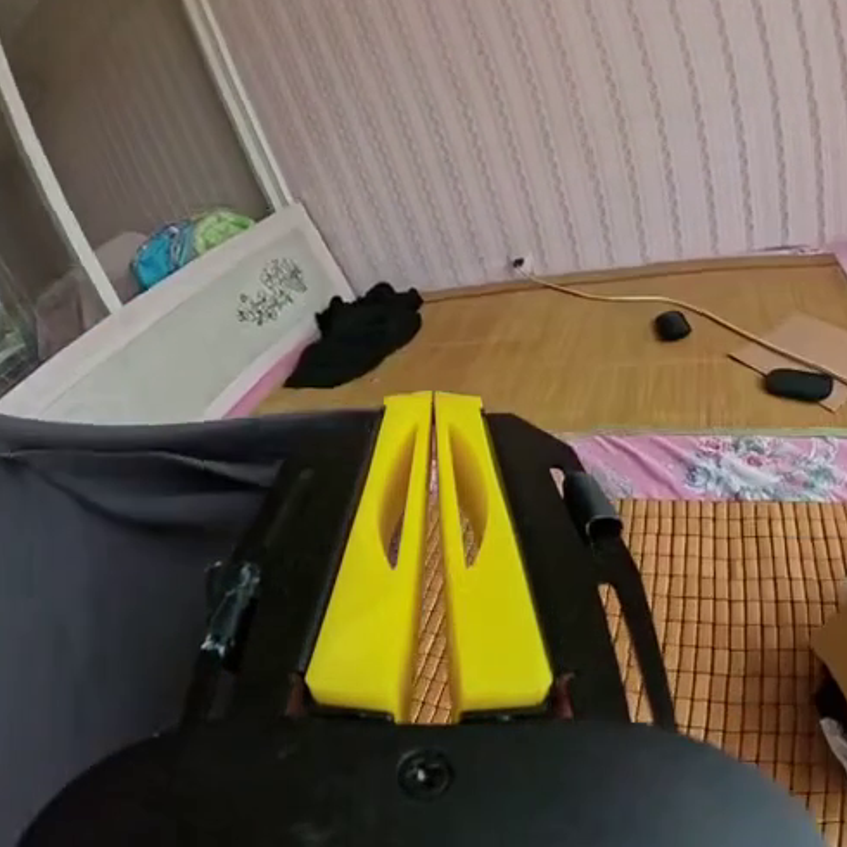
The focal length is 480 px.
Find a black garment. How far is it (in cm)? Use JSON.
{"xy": [358, 334], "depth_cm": 164.2}
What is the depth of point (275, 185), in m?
1.728
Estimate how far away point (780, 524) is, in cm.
60.4
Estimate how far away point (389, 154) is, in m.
1.570
